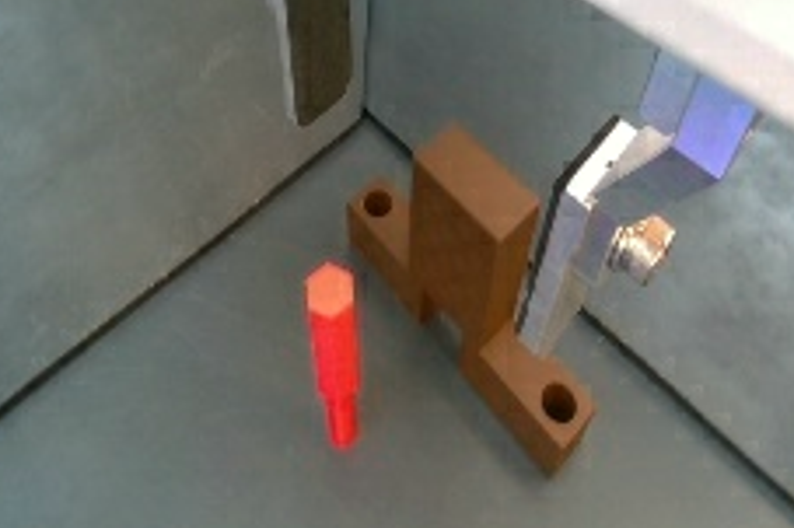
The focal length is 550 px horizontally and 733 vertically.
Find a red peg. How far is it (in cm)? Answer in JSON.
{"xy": [334, 361], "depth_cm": 25.4}
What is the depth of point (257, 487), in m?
0.303
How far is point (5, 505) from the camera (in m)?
0.296
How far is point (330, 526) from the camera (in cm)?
29.4
